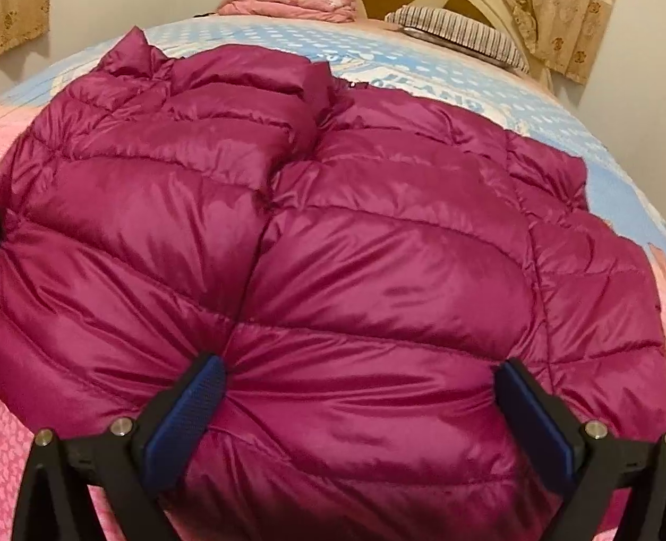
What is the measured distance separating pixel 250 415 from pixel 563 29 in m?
1.857

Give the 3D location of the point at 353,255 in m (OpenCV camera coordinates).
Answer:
(0.007, -0.005, 0.107)

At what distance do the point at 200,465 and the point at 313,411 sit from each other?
41 mm

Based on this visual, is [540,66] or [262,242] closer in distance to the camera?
[262,242]

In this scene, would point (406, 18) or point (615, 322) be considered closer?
point (615, 322)

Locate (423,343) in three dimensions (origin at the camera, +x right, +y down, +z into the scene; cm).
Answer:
(2.9, 2.4, 10.2)

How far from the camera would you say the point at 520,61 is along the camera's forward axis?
38.60 inches

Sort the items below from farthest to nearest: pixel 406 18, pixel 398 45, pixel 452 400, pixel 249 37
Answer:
pixel 406 18 > pixel 398 45 > pixel 249 37 > pixel 452 400

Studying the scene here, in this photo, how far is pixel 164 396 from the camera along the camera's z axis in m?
0.080

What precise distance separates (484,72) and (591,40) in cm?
102.4

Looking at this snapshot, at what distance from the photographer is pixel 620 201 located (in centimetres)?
32.3

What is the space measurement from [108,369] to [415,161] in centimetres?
15.7

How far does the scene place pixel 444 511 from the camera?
7.8 cm

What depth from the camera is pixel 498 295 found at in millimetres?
107

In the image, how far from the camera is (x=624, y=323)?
10.3cm

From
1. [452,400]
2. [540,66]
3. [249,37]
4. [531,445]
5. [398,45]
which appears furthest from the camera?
[540,66]

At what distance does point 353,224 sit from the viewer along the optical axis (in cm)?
11.1

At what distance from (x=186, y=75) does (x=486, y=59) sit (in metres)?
1.304

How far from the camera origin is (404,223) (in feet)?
0.372

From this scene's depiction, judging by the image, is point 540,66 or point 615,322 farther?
point 540,66

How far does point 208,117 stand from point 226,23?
96.5cm

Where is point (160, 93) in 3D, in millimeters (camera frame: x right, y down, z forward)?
(-126, -124, 184)

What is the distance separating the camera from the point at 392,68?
0.485 metres
